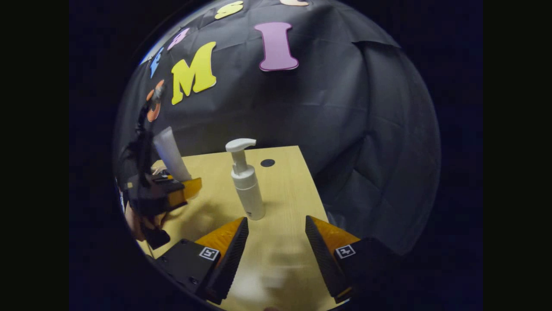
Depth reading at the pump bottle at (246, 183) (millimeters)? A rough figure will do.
249 millimetres

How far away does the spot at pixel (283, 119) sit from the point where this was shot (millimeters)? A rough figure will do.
630 millimetres

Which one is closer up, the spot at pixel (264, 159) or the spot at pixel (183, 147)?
the spot at pixel (264, 159)

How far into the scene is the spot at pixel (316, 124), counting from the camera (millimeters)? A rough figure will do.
645 millimetres

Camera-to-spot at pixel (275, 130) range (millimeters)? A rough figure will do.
665 millimetres

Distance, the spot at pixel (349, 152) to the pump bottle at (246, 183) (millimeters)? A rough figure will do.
705 millimetres

